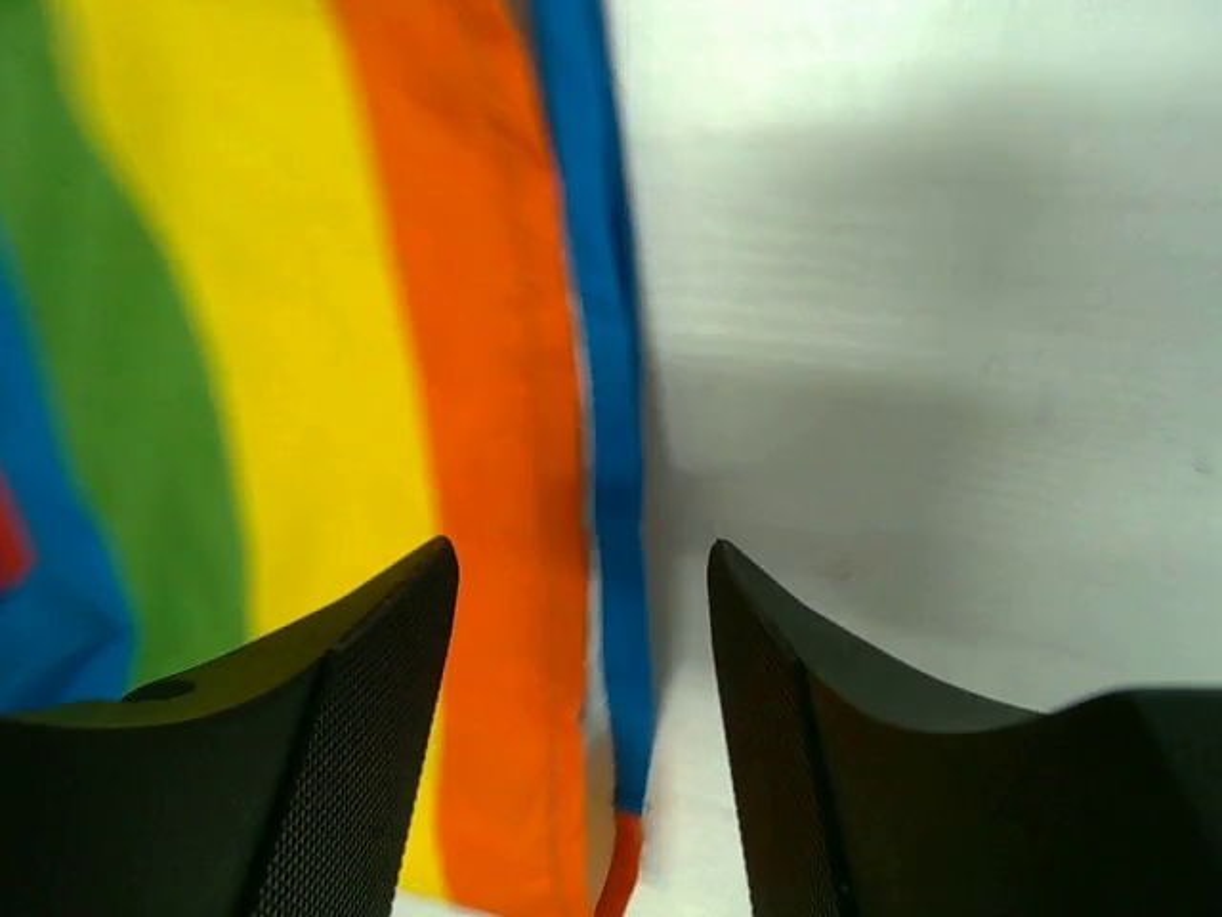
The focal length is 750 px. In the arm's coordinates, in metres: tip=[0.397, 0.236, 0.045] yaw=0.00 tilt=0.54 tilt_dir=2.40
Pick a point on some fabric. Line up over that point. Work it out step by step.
Fabric: pixel (291, 339)
Where the gripper would land: (639, 478)
Gap right in the picture ≈ -0.093 m
Gap up in the picture ≈ 0.023 m
Picture right, in the arm's axes = (cos(yaw), sin(yaw)) = (cos(0.00), sin(0.00)) = (1.000, 0.000)
Picture up, in the arm's axes = (-sin(yaw), cos(yaw)) = (0.000, 1.000)
Move = gap right * picture right + gap up * picture up = -0.093 * (1.000, 0.000) + 0.023 * (0.000, 1.000) = (-0.093, 0.023) m
Target = tip + move = (0.397, 0.236) + (-0.093, 0.023) = (0.304, 0.259) m
Length of the move = sqrt((-0.093)^2 + 0.023^2) = 0.096 m
Lined up already (within 0.02 m)? 0.096 >= 0.02, so no
